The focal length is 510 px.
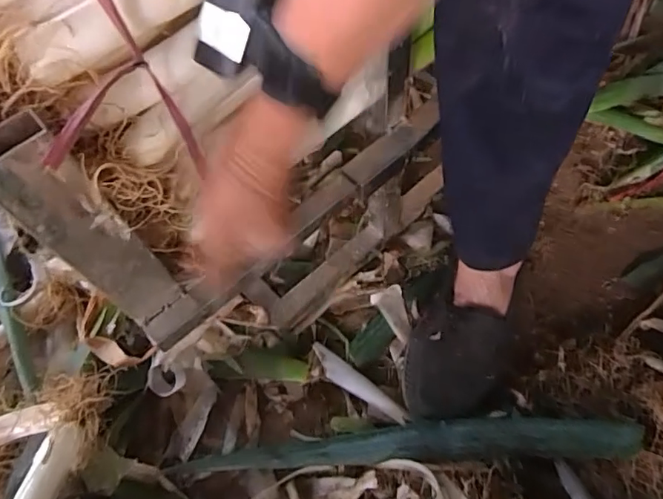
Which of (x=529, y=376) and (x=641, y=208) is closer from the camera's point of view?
(x=529, y=376)

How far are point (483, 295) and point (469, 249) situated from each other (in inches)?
2.03

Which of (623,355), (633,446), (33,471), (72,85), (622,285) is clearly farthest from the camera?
(622,285)

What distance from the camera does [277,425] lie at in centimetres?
52.3

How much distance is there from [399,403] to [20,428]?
0.333m

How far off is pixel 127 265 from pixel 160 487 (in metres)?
0.275

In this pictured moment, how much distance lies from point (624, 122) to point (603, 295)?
0.246m

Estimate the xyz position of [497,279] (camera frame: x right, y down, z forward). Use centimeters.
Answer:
(16.5, 3.0, 50.5)

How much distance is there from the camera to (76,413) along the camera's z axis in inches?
16.48

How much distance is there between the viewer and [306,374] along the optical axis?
0.523 m

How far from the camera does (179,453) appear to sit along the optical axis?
51.7 centimetres

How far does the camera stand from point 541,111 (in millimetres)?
355

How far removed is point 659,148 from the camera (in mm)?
618

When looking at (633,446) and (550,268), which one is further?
(550,268)

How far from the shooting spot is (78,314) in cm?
55.3

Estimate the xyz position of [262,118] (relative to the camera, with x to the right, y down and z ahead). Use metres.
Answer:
(-0.038, -0.074, 0.289)

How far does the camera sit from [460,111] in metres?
0.390

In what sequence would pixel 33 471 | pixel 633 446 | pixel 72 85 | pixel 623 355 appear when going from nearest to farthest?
pixel 72 85, pixel 33 471, pixel 633 446, pixel 623 355

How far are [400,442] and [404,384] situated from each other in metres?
0.057

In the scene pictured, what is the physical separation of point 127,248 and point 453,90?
10.16 inches

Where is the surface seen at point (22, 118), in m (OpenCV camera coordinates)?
(-0.150, -0.064, 0.253)

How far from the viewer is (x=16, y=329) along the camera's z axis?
0.533 metres

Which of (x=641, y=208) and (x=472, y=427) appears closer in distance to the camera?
(x=472, y=427)
